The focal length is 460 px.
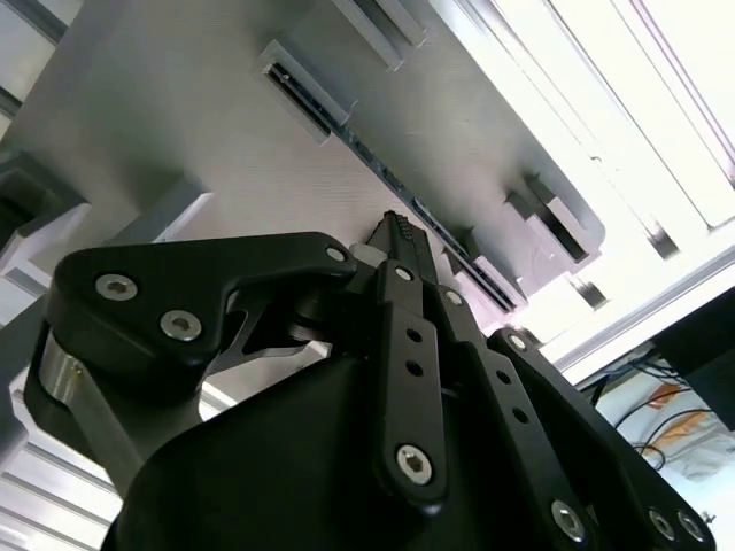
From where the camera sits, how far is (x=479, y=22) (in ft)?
0.559

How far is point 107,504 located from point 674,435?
147.0 centimetres

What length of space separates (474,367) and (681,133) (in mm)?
163

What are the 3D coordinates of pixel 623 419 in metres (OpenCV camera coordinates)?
(0.707, 0.408, 1.241)

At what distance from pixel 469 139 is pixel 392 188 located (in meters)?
0.044

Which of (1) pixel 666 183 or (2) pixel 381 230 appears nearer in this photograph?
(2) pixel 381 230

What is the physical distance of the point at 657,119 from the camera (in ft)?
0.612

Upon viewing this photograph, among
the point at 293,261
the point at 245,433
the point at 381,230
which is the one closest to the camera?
the point at 245,433

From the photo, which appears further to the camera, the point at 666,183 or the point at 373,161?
the point at 666,183

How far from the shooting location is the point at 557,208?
174 mm

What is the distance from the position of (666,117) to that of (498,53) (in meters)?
0.076

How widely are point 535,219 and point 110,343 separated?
152mm

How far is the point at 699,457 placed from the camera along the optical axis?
52.72 inches

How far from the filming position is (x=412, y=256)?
144 mm

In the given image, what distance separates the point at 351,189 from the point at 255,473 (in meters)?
0.149

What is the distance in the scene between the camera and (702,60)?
175mm

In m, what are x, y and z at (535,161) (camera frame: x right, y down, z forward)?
(0.071, -0.046, 0.190)

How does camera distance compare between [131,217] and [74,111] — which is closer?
[74,111]

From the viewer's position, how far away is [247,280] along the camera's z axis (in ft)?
0.307

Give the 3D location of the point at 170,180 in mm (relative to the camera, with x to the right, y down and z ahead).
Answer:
(-85, -39, 196)

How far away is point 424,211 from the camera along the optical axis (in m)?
0.180

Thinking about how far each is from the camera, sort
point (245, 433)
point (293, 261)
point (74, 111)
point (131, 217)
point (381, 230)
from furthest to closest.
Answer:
1. point (131, 217)
2. point (74, 111)
3. point (381, 230)
4. point (293, 261)
5. point (245, 433)

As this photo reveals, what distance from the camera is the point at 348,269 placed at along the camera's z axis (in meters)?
0.115
